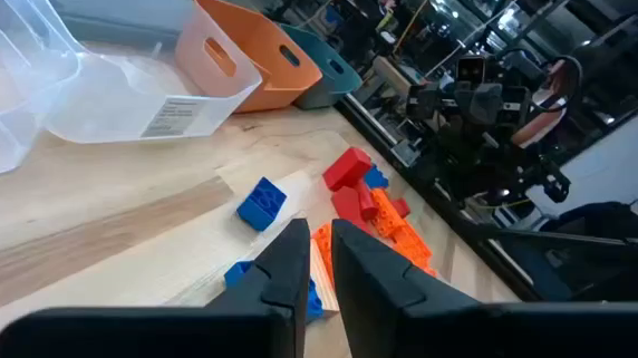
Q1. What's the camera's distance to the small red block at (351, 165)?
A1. 0.478 m.

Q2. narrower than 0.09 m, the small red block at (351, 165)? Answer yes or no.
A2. yes

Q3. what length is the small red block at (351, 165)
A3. Roughly 0.066 m.

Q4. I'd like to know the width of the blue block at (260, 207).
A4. 0.031 m

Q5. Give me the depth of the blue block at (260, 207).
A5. Somewhere near 0.326 m.

